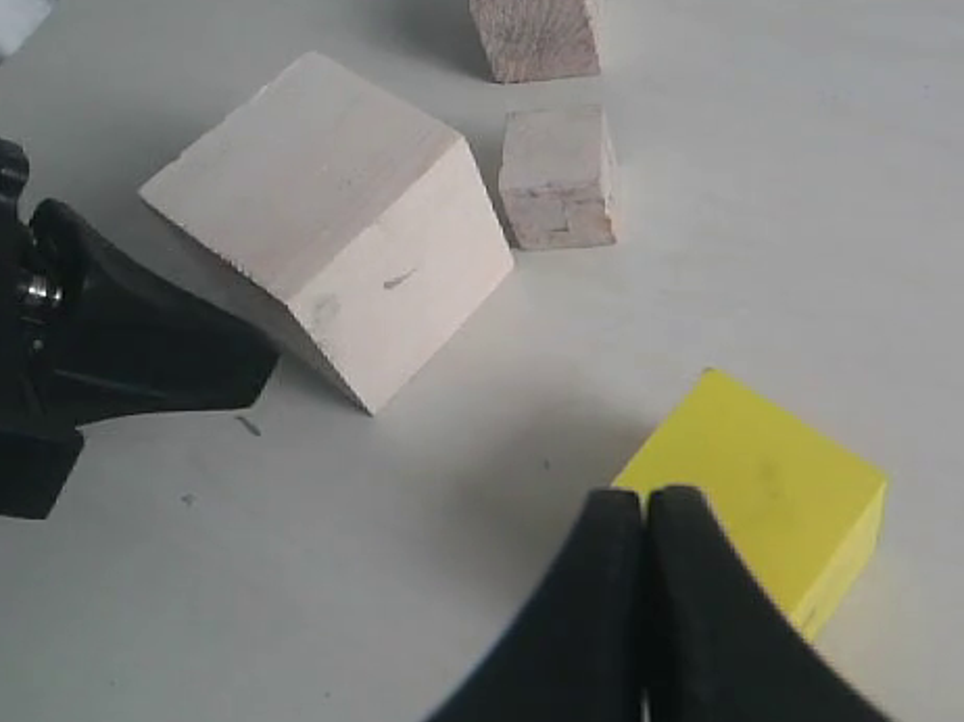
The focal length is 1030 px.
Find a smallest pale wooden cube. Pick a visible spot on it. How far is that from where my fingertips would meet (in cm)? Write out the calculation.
Where the fingertips would meet: pixel (643, 568), depth: about 12.0 cm
Smallest pale wooden cube: pixel (558, 174), depth: about 38.0 cm
Ahead = object depth - fingertip depth = 38.0 - 12.0 = 26.0 cm
Right of the fingertips: about -2.8 cm
Down from the fingertips: about -7.3 cm
Total distance = sqrt(ahead^2 + right^2 + down^2) = sqrt(26.0^2 + (-2.8)^2 + (-7.3)^2) = 27.2 cm
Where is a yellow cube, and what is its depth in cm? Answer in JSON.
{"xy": [798, 506], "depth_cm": 27.5}
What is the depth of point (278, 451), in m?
0.378
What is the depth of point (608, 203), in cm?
38.9
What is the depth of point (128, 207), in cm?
45.5
